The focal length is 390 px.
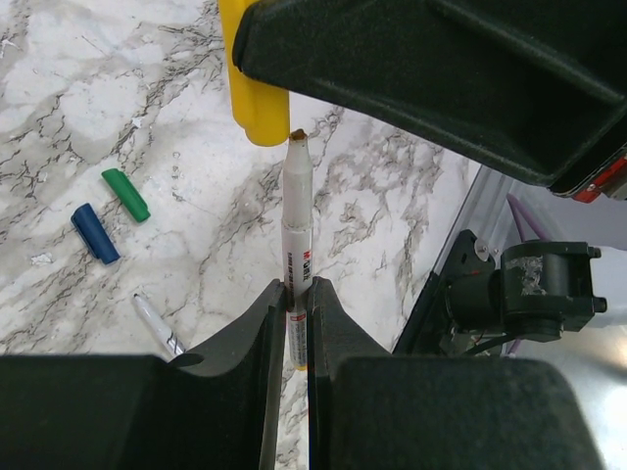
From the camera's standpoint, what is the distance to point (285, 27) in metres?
0.07

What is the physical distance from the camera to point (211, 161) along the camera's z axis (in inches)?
12.71

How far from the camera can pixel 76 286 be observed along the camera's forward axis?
249mm

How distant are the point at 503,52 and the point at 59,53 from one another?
0.31 metres

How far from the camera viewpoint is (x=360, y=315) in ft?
1.23

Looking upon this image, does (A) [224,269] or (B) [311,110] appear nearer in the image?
(A) [224,269]

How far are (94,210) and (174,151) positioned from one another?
7.7cm

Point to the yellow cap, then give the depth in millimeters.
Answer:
(257, 93), 81 millimeters

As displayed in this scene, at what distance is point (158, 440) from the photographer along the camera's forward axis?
0.121ft

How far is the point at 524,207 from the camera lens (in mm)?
597

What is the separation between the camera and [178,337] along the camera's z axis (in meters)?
0.28

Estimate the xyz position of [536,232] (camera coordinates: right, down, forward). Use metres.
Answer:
(0.344, -0.012, 0.598)

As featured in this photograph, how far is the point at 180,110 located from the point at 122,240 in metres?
0.12

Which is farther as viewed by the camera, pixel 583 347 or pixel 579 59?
pixel 583 347

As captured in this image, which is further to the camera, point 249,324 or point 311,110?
point 311,110

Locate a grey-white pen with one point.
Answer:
[297,220]

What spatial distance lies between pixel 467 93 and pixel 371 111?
2.3cm

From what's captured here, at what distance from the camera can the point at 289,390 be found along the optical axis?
31.5 cm

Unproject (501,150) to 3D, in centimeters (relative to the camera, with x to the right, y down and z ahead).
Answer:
(4.4, -2.2, 9.2)

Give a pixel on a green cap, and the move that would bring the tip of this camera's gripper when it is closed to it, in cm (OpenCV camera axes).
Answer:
(125, 194), offset (-12.8, -5.1, 12.0)

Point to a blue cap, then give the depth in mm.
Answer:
(95, 233), 253 mm
